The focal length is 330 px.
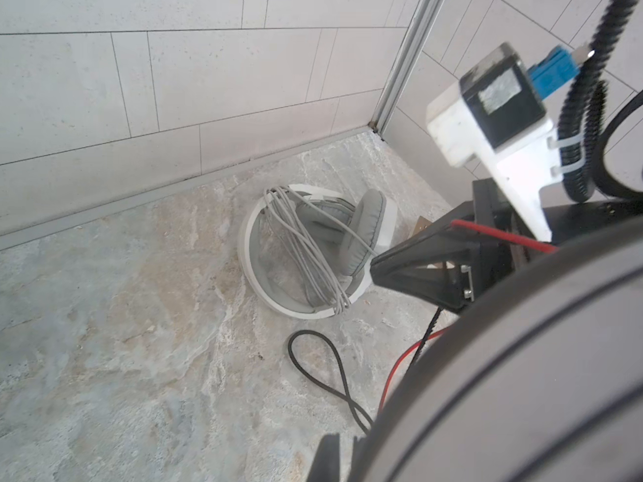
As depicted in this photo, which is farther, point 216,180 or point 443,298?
point 216,180

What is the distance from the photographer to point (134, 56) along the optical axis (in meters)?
0.404

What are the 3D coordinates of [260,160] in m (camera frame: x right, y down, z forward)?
(-0.110, -0.135, 0.619)

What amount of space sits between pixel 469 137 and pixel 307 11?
460mm

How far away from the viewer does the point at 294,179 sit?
2.015ft

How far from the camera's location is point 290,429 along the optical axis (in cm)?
36.4

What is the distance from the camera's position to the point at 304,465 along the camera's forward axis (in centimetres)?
34.7

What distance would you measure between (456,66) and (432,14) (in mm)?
102

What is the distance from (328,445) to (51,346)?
398 millimetres

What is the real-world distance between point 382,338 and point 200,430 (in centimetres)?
25.3

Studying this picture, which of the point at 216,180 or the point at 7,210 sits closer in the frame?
the point at 7,210

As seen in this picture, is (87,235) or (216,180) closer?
(87,235)

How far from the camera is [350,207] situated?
0.480m

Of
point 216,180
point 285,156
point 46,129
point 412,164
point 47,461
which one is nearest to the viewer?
point 47,461

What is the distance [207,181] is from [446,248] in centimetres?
45.3

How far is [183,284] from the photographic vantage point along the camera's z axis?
17.19 inches

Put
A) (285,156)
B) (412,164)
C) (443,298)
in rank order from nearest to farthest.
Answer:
(443,298) → (285,156) → (412,164)

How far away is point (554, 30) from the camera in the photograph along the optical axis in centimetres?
54.4

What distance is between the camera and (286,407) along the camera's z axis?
0.378 metres

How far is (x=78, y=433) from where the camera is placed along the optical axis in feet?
1.042

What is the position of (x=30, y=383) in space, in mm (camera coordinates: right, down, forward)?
(-285, 131, 333)

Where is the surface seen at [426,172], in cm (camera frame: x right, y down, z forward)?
(26.1, -15.5, 80.9)

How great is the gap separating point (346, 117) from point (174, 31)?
416 mm
